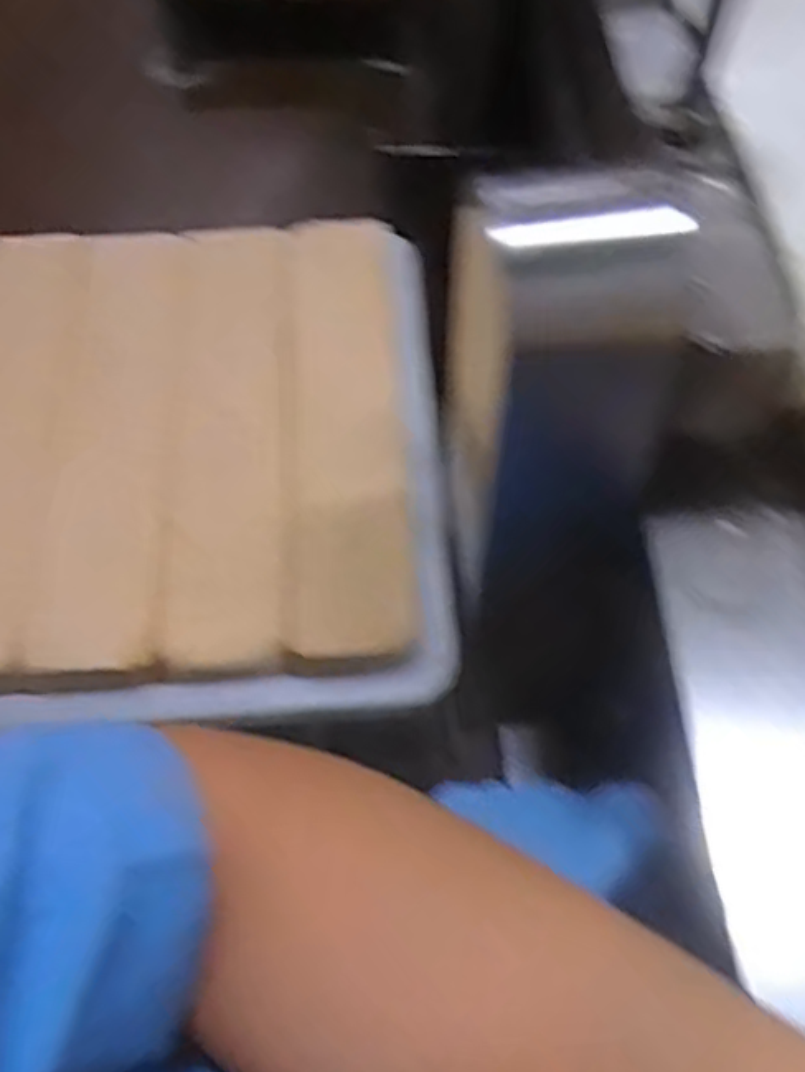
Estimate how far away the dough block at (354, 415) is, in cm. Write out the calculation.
Endpoints: (354, 220), (351, 660)
True span ≈ 29.3 cm
Span in pixels = √((354 − 351)² + (660 − 220)²) = 440 px
Focal length ≈ 930 px
Distance = focal length × true span ÷ span in pixels = 930 × 29.3 ÷ 440 = 61.9 cm
